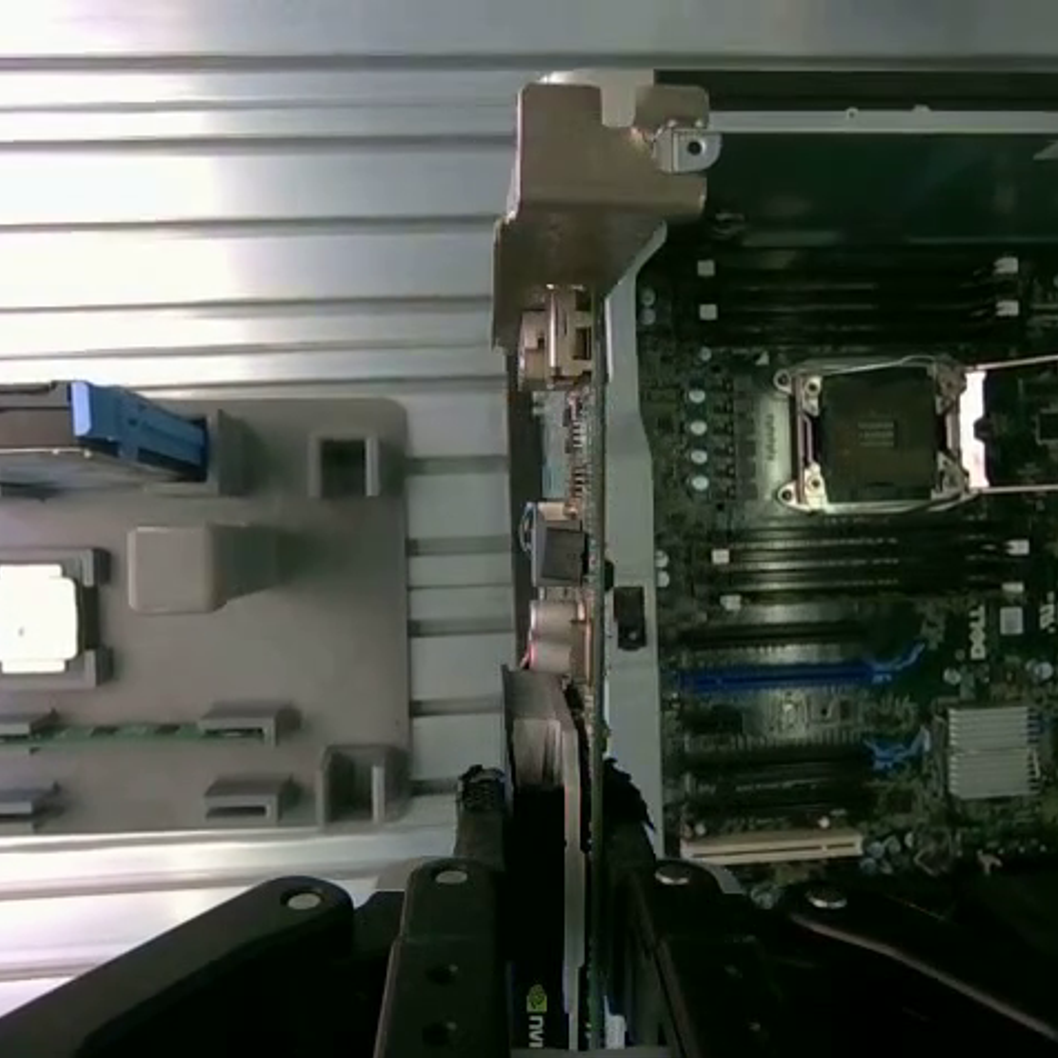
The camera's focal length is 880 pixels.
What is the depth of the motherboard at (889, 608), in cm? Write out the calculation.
Real size ≈ 30.5 cm
Opposite edges: (879, 872), (904, 250)
Size in the image = √((904 - 879)² + (872 - 250)²) = 623 px
Distance from the camera = focal length · real size / size in the image = 880 · 30.5 / 623 = 43.1 cm
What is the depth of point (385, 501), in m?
0.43
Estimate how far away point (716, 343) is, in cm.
42.1
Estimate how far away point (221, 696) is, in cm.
42.5
